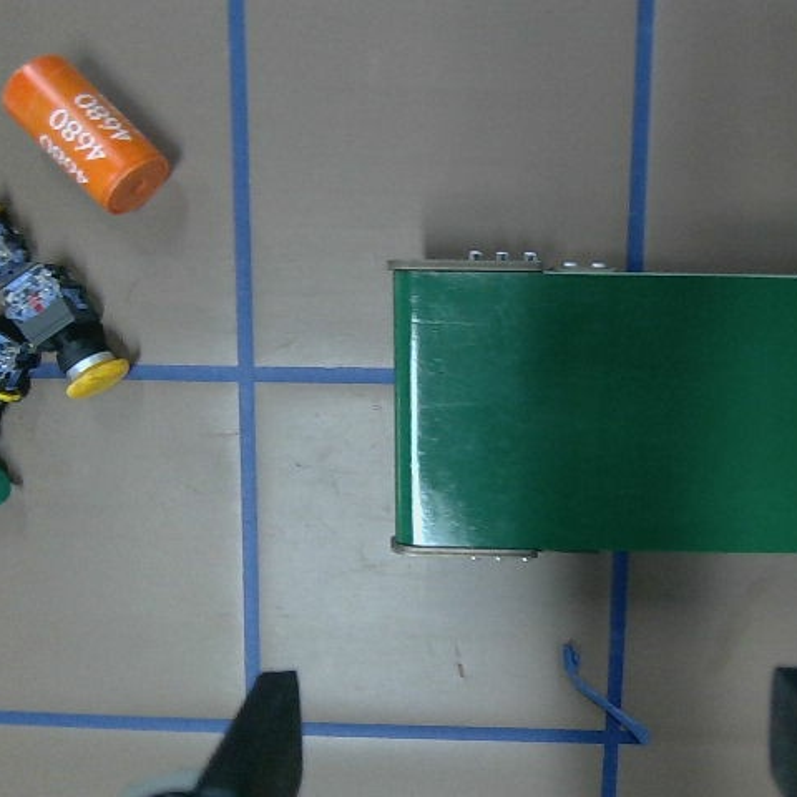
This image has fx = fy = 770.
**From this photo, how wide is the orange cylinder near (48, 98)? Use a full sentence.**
The span of the orange cylinder near (48, 98) from edge to edge is 4.4 centimetres.

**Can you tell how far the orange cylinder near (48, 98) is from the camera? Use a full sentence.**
From the viewpoint of this photo, the orange cylinder near (48, 98) is 41.7 centimetres away.

